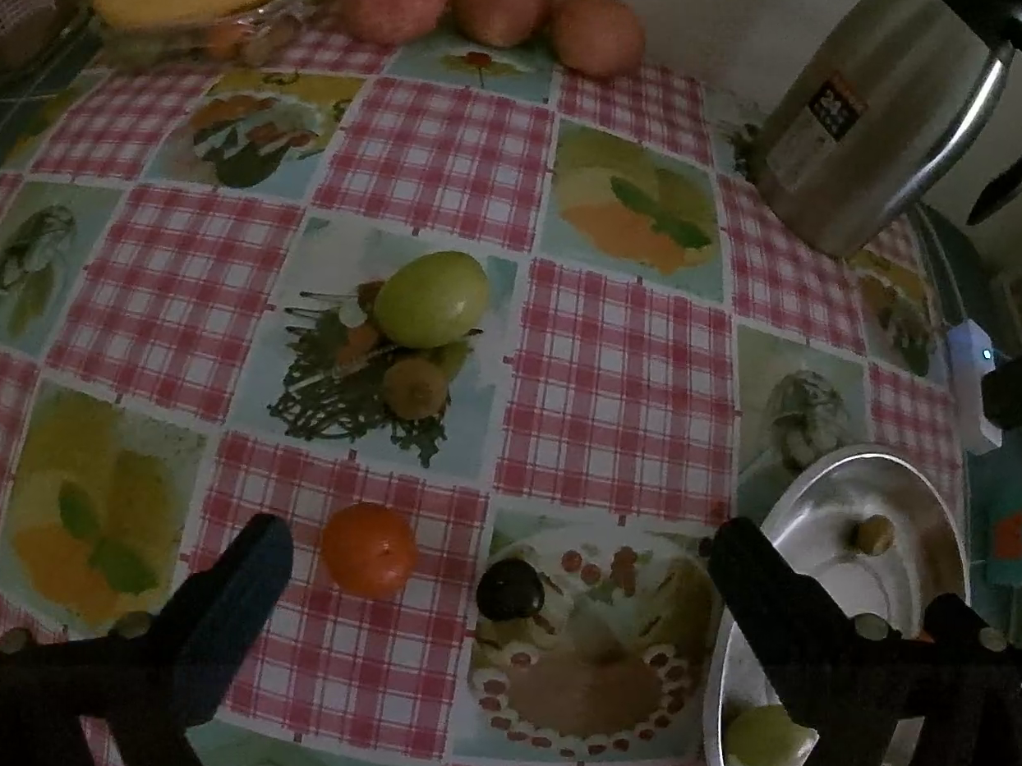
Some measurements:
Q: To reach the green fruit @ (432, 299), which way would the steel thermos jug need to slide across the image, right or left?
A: left
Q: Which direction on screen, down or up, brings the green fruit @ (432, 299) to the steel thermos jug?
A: up
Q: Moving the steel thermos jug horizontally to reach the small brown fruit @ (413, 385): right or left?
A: left
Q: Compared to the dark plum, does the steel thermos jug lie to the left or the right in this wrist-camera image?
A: right
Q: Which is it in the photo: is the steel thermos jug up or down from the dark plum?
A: up
